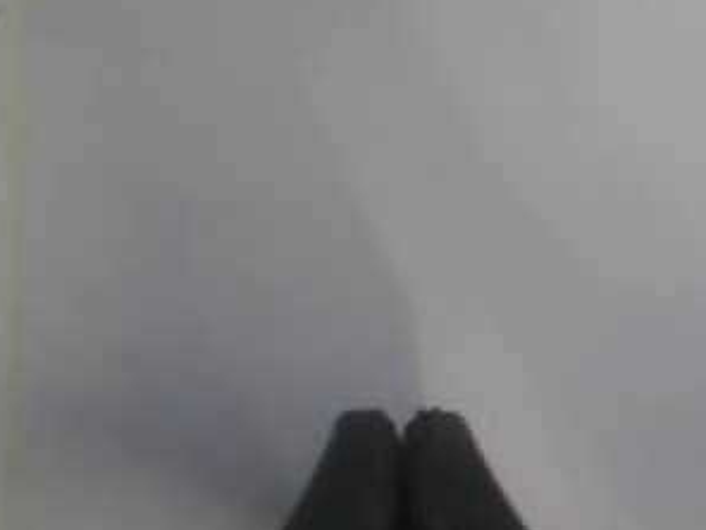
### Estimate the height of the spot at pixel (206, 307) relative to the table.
0.0 cm.

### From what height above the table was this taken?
11.6 cm.

